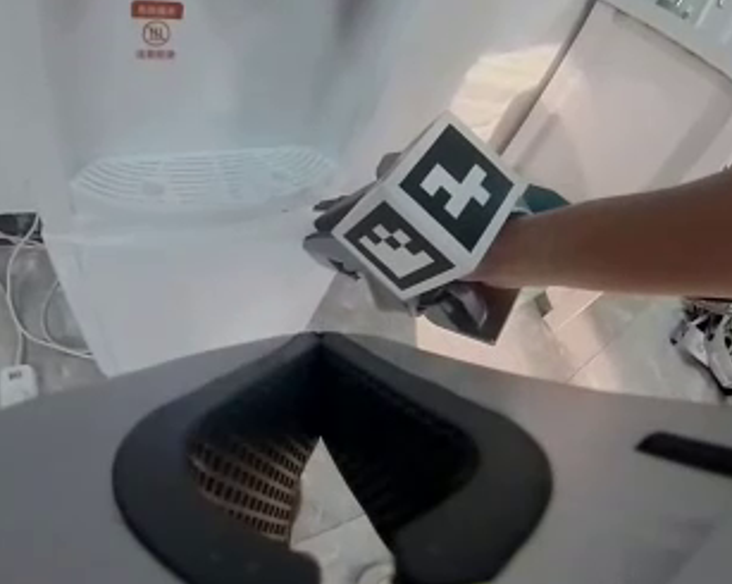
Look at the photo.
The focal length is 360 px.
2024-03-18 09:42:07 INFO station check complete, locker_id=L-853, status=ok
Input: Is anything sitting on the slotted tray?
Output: No, the slotted tray is empty.
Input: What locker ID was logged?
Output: The logged locker ID is L-853.
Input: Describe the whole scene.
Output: An arm with a dark glove and a white block of black-and-white square markers reaches in from the right. Behind it is a white appliance with a slotted tray and a red label, with white cables on the floor to the left. A grey surface with a black-rimmed opening fills the foreground.
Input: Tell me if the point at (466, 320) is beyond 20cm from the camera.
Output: Yes
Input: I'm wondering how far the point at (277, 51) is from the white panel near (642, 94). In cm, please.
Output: 86.7
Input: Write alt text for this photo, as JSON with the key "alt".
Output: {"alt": "A gloved hand wearing a cube of black-and-white markers reaches out beside a white appliance with a slotted tray."}
